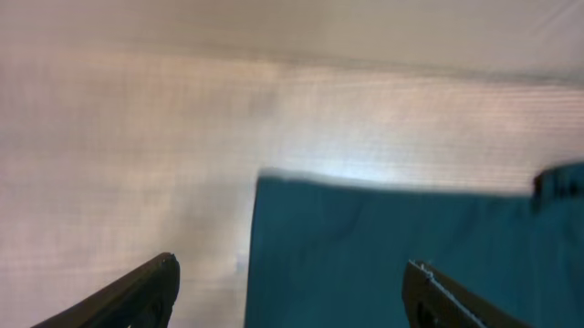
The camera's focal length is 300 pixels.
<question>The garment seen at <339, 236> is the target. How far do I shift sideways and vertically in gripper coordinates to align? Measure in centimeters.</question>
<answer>Right 5.2 centimeters; down 14.5 centimeters</answer>
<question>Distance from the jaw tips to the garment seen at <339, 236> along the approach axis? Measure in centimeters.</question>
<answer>19.1 centimeters</answer>
